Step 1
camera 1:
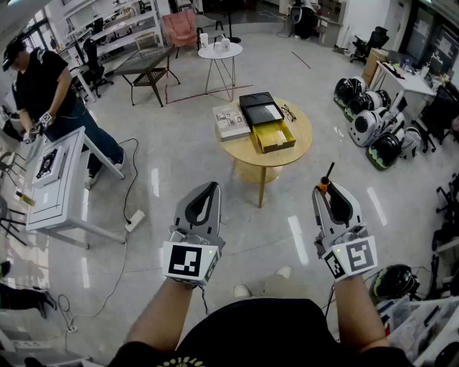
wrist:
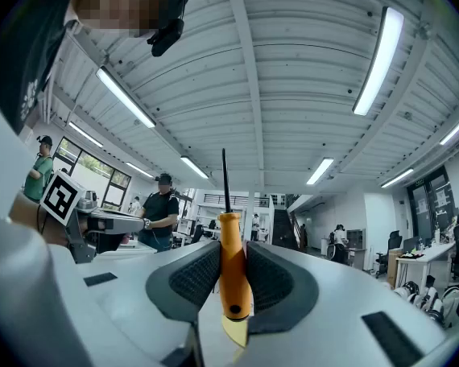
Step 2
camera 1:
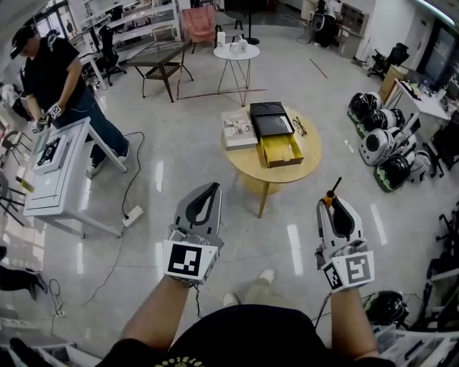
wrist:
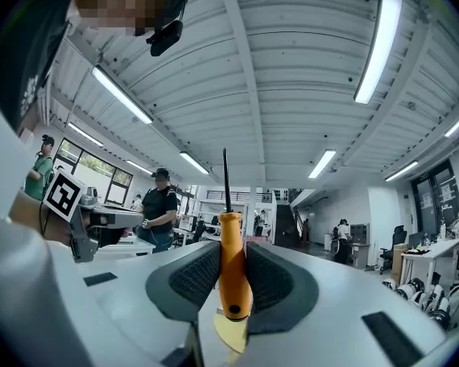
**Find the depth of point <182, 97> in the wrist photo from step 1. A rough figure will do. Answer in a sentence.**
Point <182, 97> in the wrist photo from step 1 sits 164 centimeters from the camera.

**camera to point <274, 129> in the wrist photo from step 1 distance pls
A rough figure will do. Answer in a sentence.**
Along the camera's viewing axis, point <274, 129> in the wrist photo from step 1 is 204 centimeters out.

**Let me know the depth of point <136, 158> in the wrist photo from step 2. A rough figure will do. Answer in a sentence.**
Seen from the camera, point <136, 158> in the wrist photo from step 2 lies at a depth of 388 centimeters.

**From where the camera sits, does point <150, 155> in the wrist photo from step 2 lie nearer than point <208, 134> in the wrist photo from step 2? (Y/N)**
N

